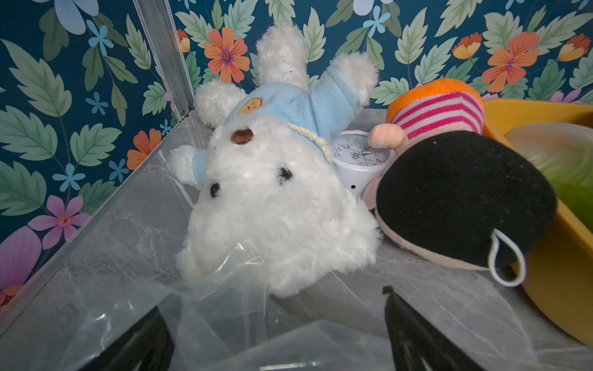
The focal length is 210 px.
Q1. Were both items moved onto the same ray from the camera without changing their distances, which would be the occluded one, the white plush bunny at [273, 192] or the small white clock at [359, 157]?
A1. the small white clock

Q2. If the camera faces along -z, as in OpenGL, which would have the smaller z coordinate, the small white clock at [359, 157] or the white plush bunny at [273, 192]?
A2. the small white clock

